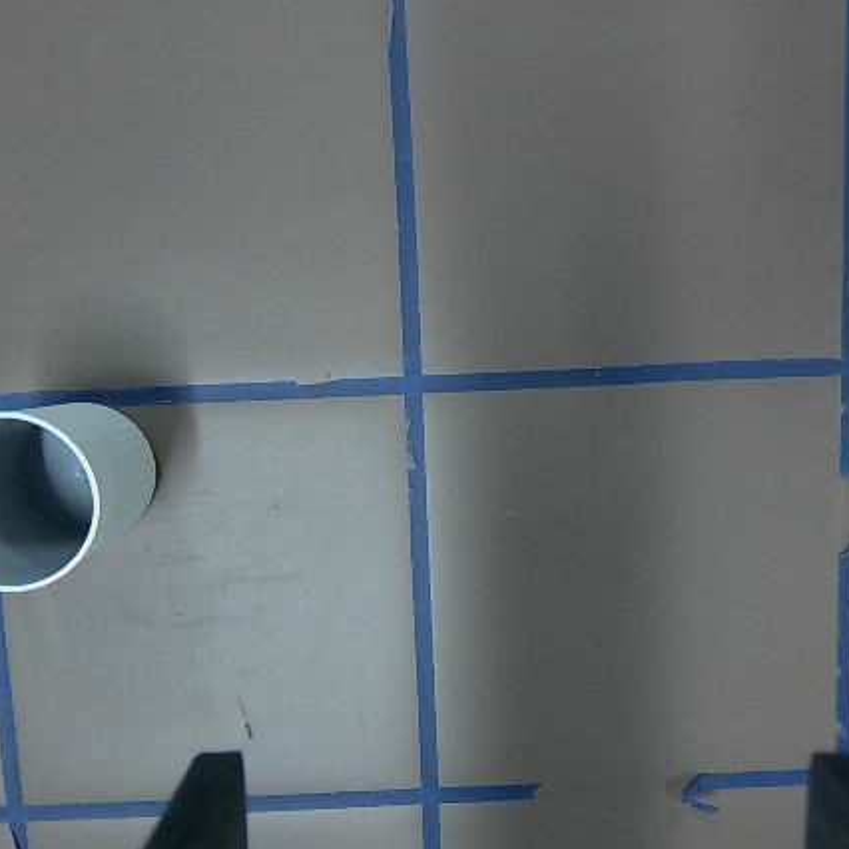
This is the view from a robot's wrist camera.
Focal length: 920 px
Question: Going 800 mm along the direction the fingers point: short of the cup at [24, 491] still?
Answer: No.

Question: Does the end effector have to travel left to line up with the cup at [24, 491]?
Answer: Yes.

